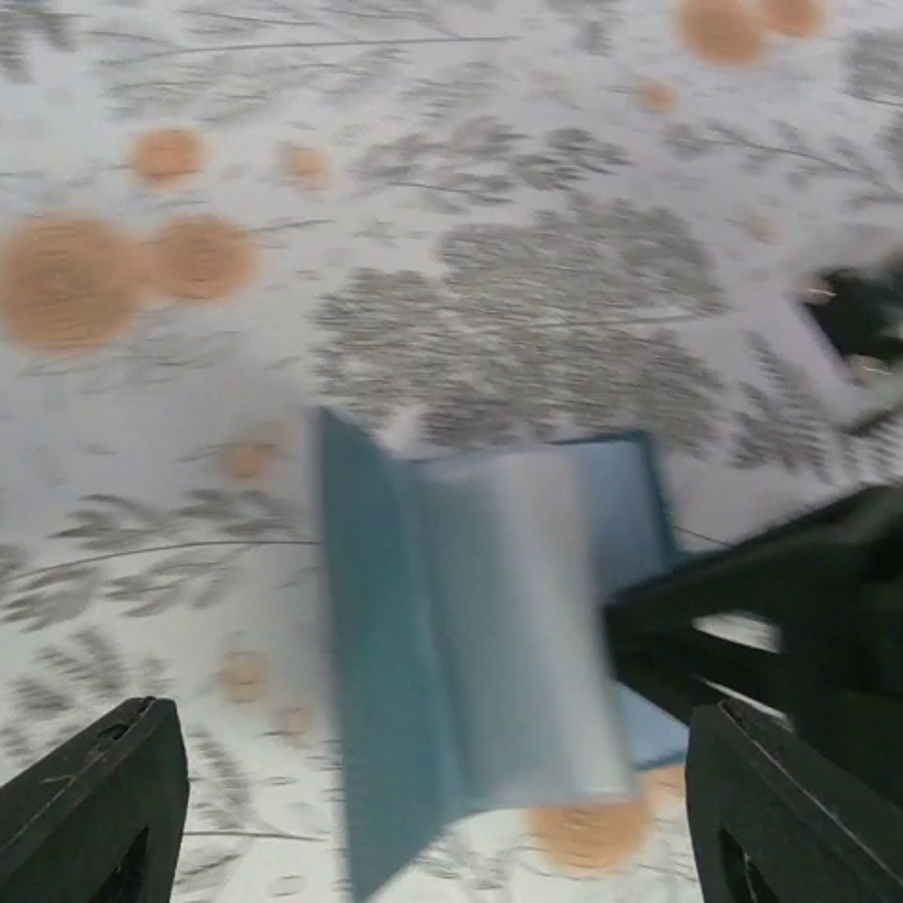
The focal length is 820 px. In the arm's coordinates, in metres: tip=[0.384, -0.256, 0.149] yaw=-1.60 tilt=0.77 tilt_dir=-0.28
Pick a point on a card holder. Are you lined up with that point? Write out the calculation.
Card holder: pixel (484, 544)
Spot straight below the gripper: (325, 722)
Offset right in the image ≈ 0.041 m
Offset up in the image ≈ 0.047 m
Image right, in the arm's axes = (cos(yaw), sin(yaw)) = (cos(-1.60), sin(-1.60)) = (-0.029, -1.000)
Image up, in the arm's axes = (-sin(yaw), cos(yaw)) = (1.000, -0.029)
Move = offset right * image right + offset up * image up = 0.041 * (-0.029, -1.000) + 0.047 * (1.000, -0.029) = (0.046, -0.042) m
Target = tip + move = (0.384, -0.256) + (0.046, -0.042) = (0.430, -0.298) m
Distance to move = sqrt(0.046^2 + (-0.042)^2) = 0.062 m
Lined up (within 0.02 m)? 0.062 >= 0.02, so no
